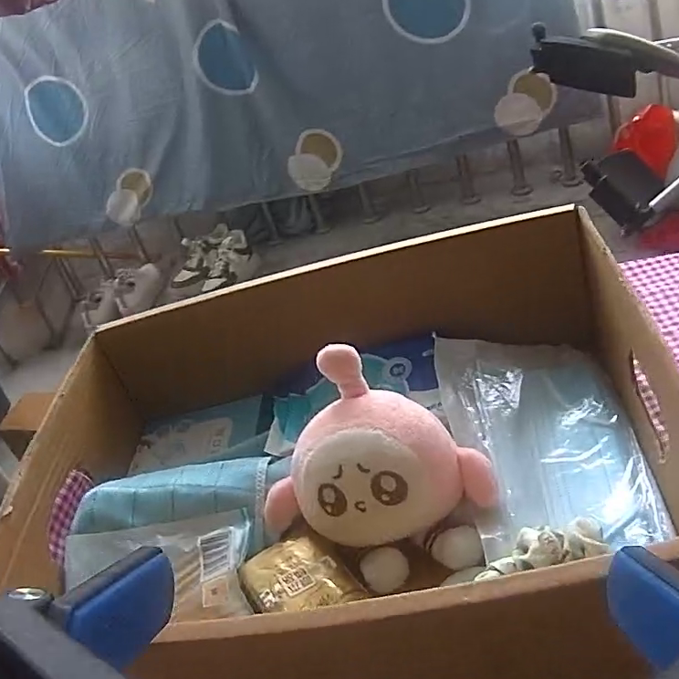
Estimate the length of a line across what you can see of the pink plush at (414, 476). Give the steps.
Real size ≈ 11.1 cm
Opposite edges: (299, 435), (493, 504)
Apparent size = √((493 − 299)² + (504 − 435)²) = 206 px
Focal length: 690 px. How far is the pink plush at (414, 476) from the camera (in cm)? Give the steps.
Depth = focal length × real size / apparent size = 690 × 11.1 / 206 = 37.2 cm
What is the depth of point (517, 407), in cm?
41.6
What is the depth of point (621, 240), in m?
1.46
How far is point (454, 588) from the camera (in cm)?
23.0
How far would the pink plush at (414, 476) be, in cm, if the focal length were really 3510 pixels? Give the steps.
Depth = focal length × real size / apparent size = 3510 × 11.1 / 206 = 189.1 cm
